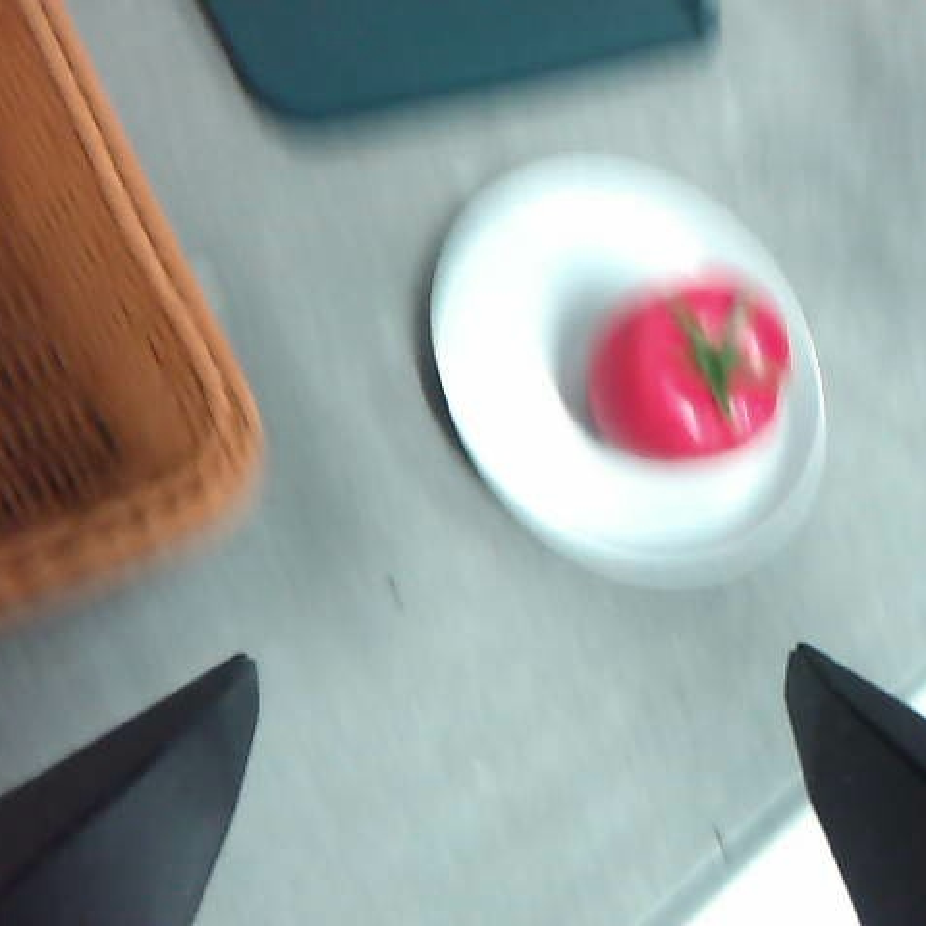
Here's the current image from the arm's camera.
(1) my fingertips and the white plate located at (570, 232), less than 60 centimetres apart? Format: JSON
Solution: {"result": true}
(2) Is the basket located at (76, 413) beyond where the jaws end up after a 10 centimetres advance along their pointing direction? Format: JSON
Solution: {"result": true}
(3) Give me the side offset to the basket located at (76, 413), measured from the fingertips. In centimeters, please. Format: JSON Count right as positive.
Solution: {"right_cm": -14.9}
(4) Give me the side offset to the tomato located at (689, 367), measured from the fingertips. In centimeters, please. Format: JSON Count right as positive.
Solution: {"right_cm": 6.2}
